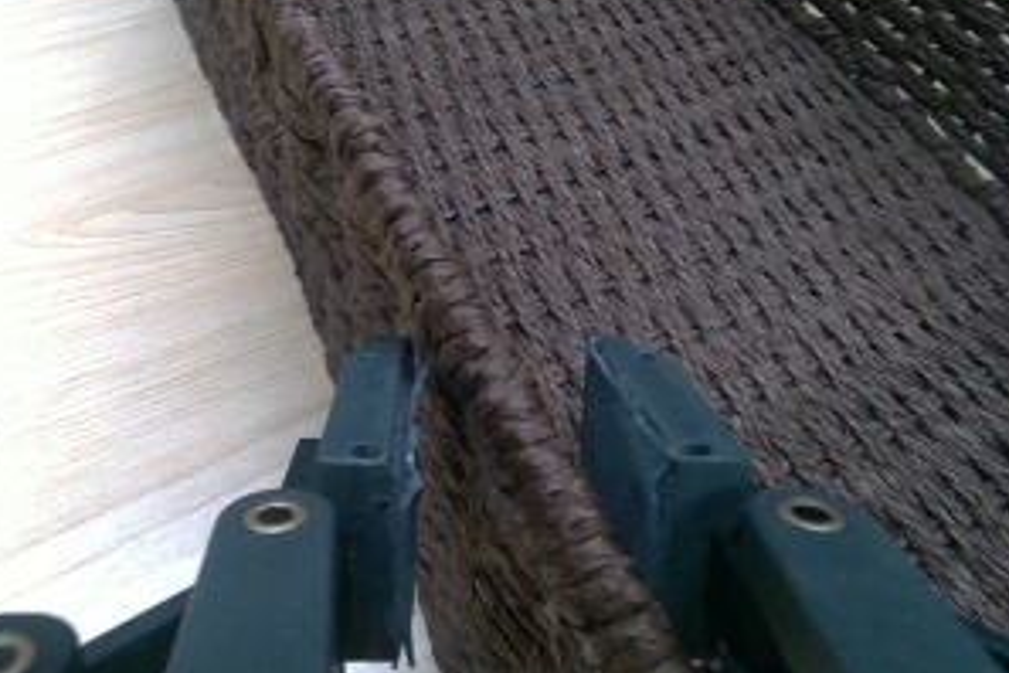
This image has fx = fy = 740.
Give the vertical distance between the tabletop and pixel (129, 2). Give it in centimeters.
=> 0.0
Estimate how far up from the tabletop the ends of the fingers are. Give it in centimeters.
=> 9.2
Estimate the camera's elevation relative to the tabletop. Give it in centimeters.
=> 19.0
